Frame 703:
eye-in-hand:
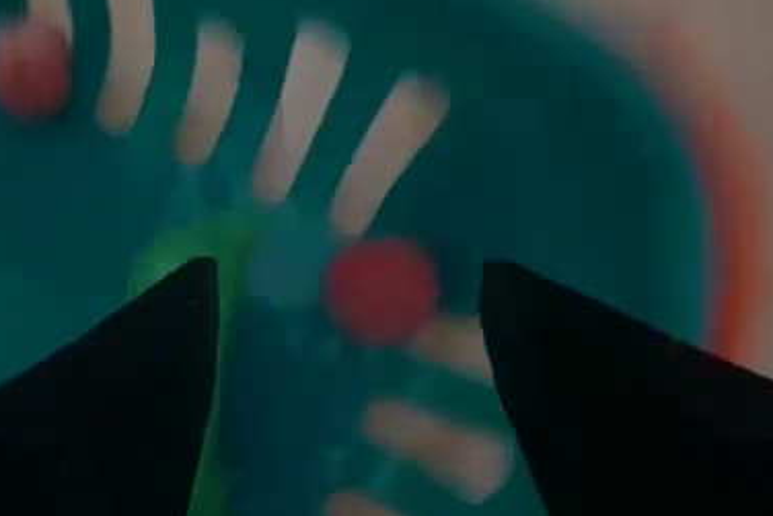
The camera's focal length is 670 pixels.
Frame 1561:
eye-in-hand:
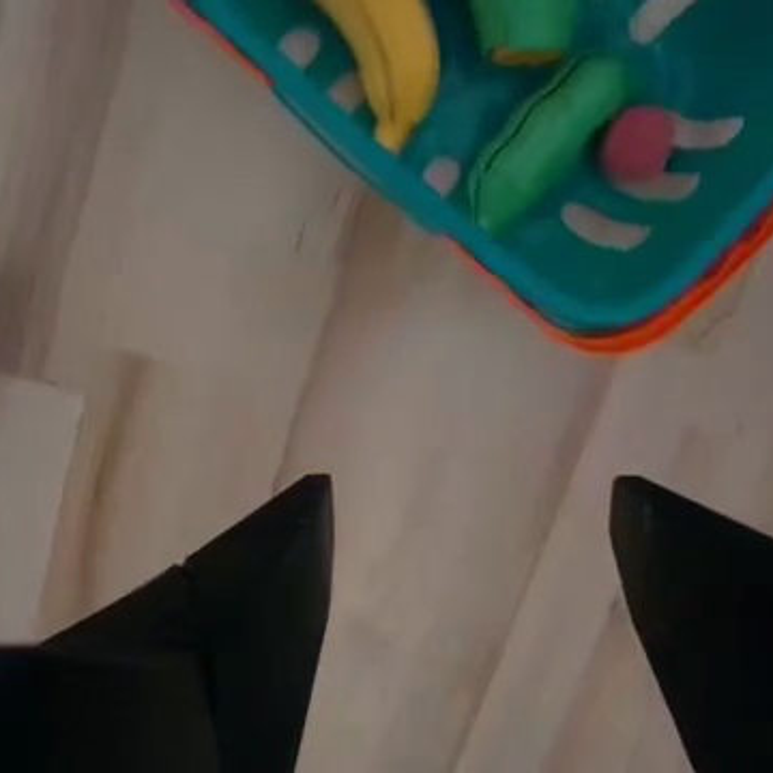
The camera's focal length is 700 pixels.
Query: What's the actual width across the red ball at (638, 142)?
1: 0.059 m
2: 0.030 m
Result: 2
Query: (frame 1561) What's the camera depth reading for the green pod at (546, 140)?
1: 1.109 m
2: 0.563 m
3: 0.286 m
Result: 3
